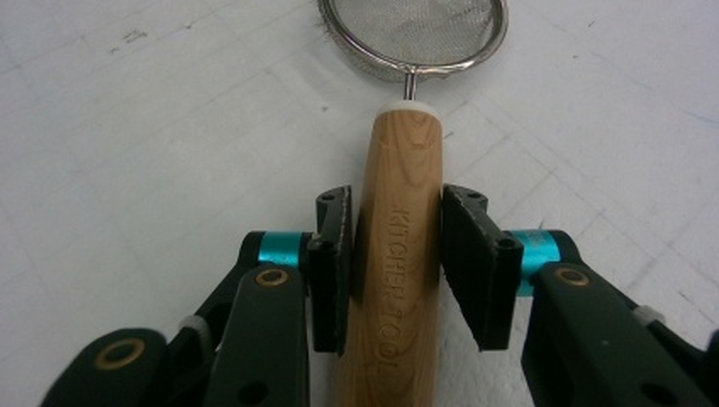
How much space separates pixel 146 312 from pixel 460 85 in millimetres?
128

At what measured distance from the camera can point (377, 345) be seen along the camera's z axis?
0.074 m

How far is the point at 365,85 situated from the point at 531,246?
0.291 ft

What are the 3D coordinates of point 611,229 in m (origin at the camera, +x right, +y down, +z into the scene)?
(0.079, 0.008, 0.115)

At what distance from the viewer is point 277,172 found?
121 millimetres

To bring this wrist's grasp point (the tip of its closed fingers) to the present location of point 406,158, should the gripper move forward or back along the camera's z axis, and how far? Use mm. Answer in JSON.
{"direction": "back", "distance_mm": 22}

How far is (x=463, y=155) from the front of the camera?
12.5 cm

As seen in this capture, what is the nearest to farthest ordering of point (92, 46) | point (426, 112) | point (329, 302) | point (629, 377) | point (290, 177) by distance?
point (629, 377) → point (329, 302) → point (426, 112) → point (290, 177) → point (92, 46)

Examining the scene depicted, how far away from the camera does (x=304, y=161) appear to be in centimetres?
12.3

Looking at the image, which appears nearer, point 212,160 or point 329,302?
point 329,302

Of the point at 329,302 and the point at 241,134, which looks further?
the point at 241,134

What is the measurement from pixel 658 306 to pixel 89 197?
0.574 ft

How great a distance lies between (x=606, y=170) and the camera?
0.407 ft

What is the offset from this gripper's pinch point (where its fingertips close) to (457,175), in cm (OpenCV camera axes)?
(2.4, -1.6, 1.0)

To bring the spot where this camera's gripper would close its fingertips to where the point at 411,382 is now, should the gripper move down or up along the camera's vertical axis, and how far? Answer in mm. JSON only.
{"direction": "down", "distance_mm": 29}

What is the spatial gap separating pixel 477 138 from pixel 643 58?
83mm

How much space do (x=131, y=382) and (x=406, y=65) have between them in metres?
0.110

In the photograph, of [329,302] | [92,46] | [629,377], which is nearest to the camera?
[629,377]

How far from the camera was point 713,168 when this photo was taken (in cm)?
12.5

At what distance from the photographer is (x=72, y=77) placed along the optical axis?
0.135 metres

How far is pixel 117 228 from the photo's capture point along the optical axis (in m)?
0.112

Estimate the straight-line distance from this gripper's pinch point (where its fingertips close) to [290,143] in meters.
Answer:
0.044

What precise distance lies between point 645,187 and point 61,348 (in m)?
0.181

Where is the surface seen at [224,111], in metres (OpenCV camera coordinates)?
(-0.048, -0.033, 0.131)

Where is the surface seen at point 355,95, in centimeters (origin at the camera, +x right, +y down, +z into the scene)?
(-0.1, -3.9, 13.5)

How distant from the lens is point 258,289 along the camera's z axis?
0.062 m
